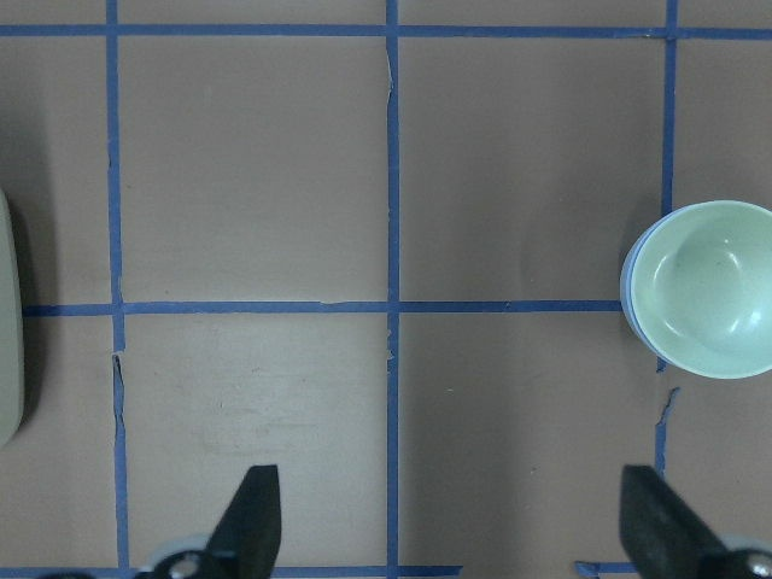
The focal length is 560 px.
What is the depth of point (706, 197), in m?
0.50
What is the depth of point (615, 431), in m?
0.51
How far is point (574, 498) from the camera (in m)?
0.51
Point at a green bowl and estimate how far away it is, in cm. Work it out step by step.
Location: (695, 284)
Opposite edges: (696, 205), (696, 373)
Span in pixels = 373 − 205 = 168 px
Actual span ≈ 13.2 cm
Depth = focal length × actual span / span in pixels = 560 × 13.2 / 168 = 44.0 cm
